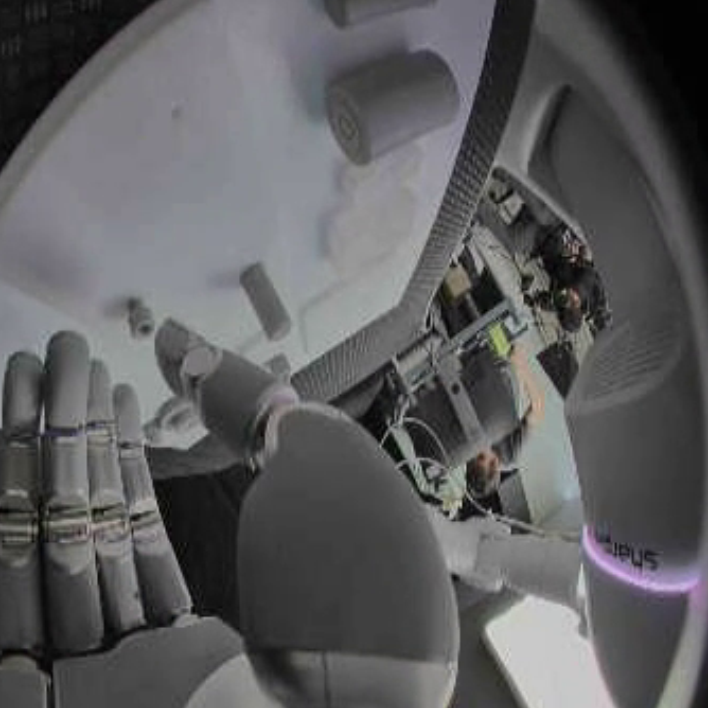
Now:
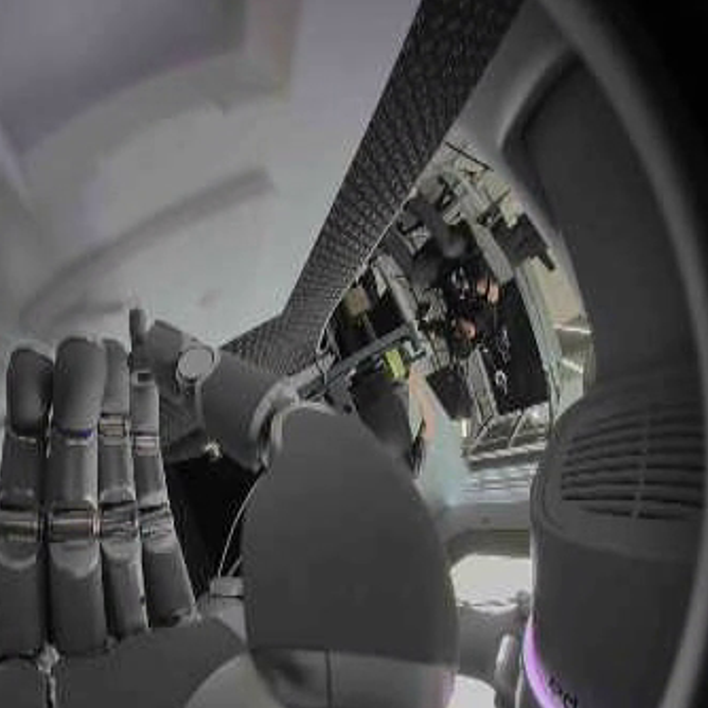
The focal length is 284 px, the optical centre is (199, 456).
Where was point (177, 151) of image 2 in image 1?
[368, 249]
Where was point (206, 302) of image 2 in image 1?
[364, 302]
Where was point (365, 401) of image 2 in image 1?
[473, 381]
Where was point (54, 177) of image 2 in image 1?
[335, 261]
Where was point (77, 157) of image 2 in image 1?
[343, 255]
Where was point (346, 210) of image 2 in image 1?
[431, 243]
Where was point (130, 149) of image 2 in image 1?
[357, 251]
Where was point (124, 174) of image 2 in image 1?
[353, 259]
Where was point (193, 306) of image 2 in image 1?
[358, 304]
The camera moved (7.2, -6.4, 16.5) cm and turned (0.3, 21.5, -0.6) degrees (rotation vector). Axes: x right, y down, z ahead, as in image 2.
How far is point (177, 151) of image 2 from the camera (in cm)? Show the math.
In image 1: (368, 249)
Lens distortion: too large to triangulate
Depth ≈ 6.7 cm
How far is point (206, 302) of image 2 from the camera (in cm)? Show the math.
In image 1: (364, 302)
Lens distortion: too large to triangulate
Depth ≈ 16.2 cm
